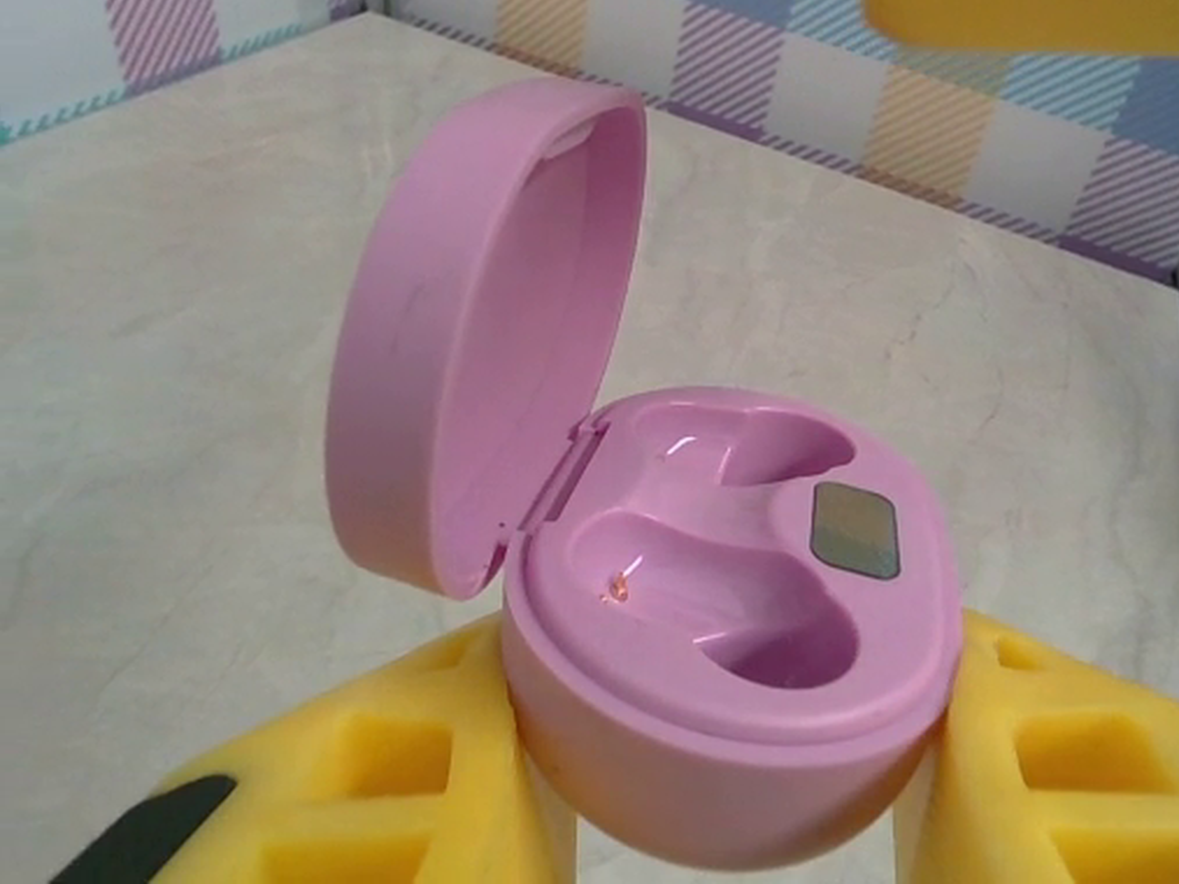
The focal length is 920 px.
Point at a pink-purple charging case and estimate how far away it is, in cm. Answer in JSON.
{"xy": [731, 626], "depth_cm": 7.5}
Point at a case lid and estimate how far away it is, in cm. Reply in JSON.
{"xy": [431, 424], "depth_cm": 5.6}
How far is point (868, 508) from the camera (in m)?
0.09
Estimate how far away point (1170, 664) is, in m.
0.39
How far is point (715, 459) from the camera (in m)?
0.10
